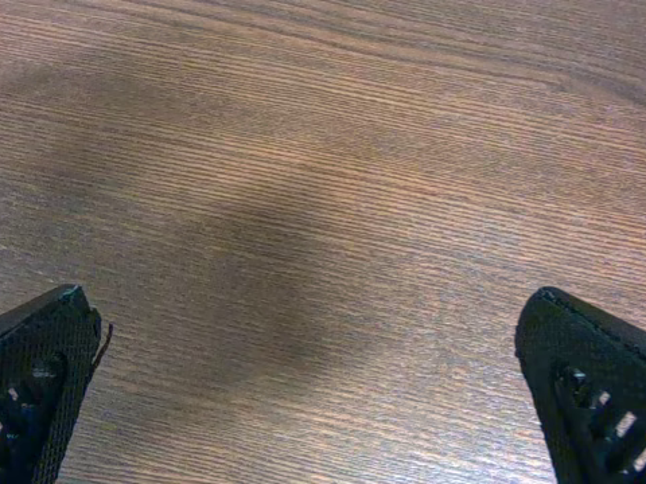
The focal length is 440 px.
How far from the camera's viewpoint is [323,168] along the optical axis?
0.202 metres

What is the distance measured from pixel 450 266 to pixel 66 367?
0.487ft

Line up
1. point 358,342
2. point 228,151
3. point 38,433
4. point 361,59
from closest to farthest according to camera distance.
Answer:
point 38,433, point 358,342, point 228,151, point 361,59

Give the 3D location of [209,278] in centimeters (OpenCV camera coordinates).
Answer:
(-4.7, 1.5, 18.1)

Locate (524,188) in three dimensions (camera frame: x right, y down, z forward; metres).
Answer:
(0.093, -0.025, 0.205)

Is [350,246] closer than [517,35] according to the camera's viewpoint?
Yes

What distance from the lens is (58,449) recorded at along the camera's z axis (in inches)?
3.44

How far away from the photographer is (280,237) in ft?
0.620

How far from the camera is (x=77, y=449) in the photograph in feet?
0.512

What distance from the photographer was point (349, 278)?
7.28 inches

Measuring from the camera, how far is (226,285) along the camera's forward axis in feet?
0.592

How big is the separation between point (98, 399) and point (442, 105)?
7.90 inches

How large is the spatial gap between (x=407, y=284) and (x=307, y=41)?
0.136m

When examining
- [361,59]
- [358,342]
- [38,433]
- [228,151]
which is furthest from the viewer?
[361,59]

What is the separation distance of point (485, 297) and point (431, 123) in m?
0.088

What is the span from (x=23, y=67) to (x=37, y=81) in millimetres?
12

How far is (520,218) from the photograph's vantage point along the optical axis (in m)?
0.200

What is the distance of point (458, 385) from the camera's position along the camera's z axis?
0.568ft

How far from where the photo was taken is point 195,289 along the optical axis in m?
0.179

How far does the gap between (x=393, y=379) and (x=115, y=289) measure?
0.118 metres

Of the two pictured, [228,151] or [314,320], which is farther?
[228,151]

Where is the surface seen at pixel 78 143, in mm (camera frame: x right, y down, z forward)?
(-113, -46, 198)
